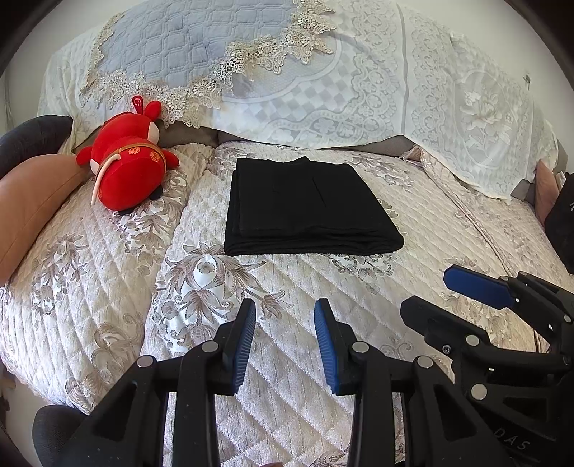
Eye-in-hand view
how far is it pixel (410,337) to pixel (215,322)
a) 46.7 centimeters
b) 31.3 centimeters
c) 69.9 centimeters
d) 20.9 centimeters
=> d) 20.9 centimeters
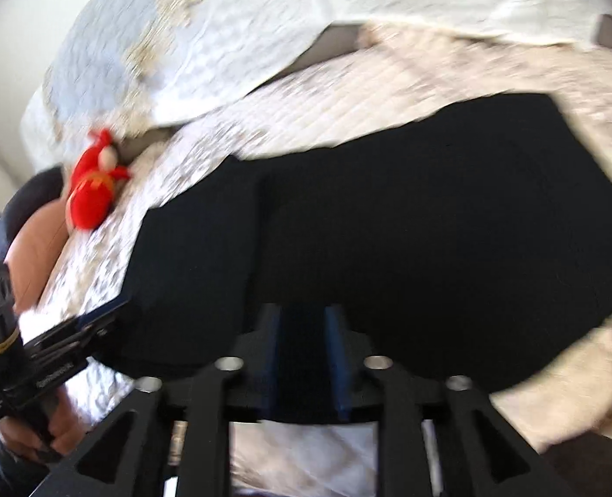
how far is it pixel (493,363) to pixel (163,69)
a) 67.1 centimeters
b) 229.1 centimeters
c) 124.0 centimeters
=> a) 67.1 centimeters
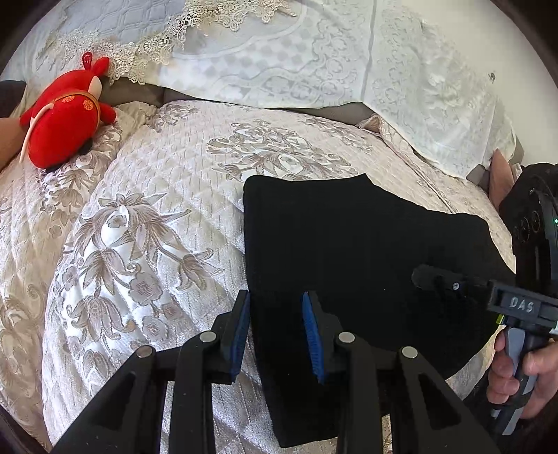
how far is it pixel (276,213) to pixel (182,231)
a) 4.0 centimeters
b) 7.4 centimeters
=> b) 7.4 centimeters
